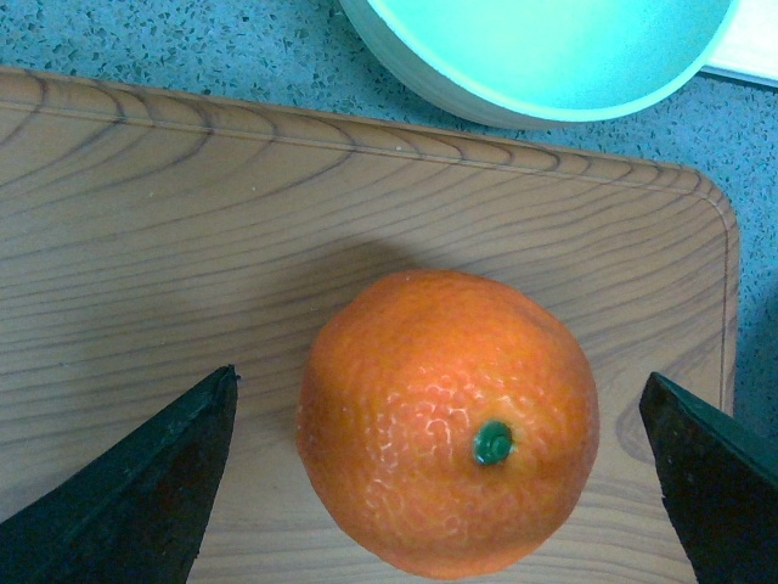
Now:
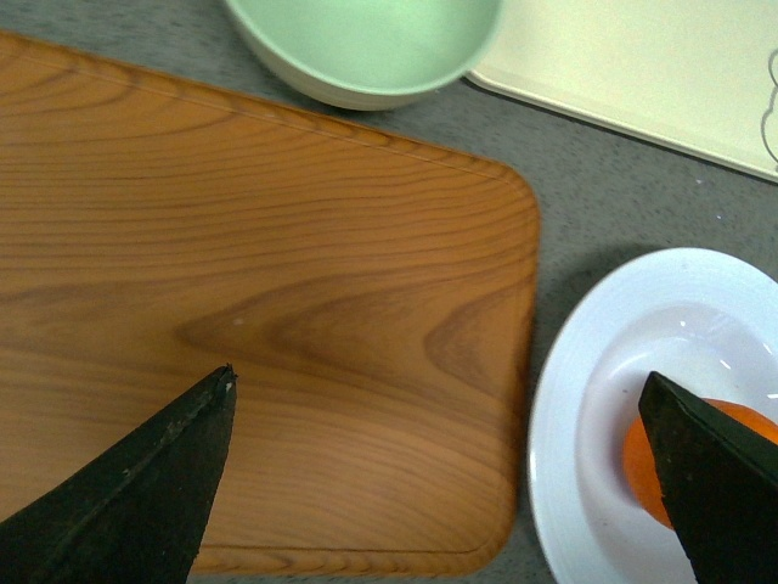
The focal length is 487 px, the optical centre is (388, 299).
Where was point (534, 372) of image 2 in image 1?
hidden
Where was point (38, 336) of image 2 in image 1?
hidden
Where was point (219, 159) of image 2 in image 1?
[339, 224]
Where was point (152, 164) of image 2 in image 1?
[250, 246]
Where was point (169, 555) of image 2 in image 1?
on the gripper
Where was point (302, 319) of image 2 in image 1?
hidden
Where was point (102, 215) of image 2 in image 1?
[195, 333]
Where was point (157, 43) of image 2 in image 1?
[223, 52]
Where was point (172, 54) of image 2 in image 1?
[246, 66]
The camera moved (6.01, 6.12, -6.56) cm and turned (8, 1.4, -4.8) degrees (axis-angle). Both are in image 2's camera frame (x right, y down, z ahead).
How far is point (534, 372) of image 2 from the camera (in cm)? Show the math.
Match in image 1: hidden, so can't triangulate
Depth ≈ 26.6 cm
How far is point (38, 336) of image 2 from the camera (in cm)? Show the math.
Match in image 1: hidden, so can't triangulate
Depth ≈ 19.5 cm
